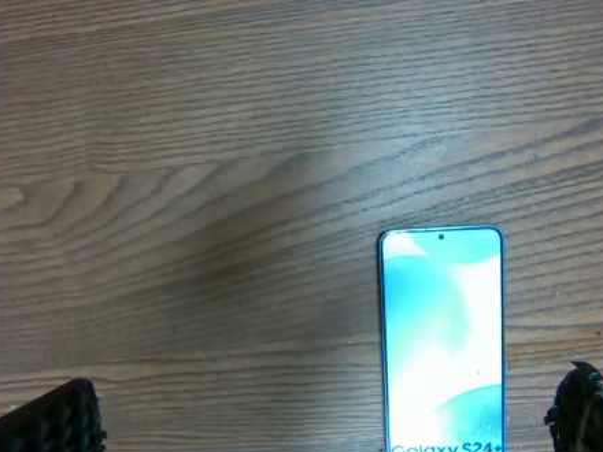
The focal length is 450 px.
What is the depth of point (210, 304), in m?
0.289
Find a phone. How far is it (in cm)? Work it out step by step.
Position in the image: (441, 262)
Opposite edges: (384, 351), (503, 346)
Span in the image = sqrt((503 - 384)^2 + (351 - 346)^2) = 119 px
Actual span: about 7.4 cm
Depth = focal length * actual span / span in the image = 450 * 7.4 / 119 = 28.0 cm
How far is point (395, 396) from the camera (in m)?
0.284
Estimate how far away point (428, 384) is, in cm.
28.1
